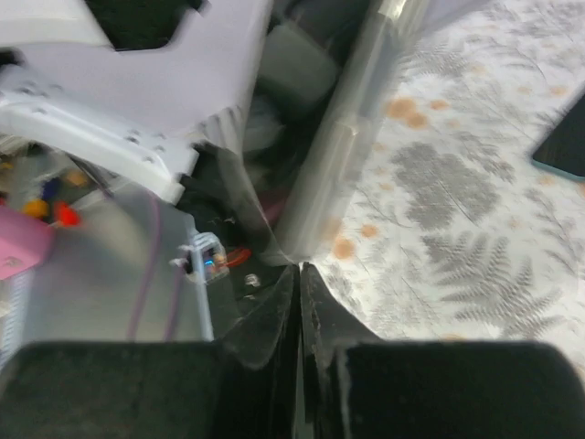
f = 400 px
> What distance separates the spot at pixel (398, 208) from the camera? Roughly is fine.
about 49 centimeters
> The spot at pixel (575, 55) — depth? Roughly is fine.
about 51 centimeters
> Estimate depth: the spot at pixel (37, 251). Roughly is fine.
about 72 centimeters
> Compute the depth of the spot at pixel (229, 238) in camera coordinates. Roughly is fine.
about 52 centimeters
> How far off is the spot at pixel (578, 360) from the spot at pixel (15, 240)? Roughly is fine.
about 82 centimeters
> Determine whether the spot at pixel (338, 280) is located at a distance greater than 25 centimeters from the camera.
yes
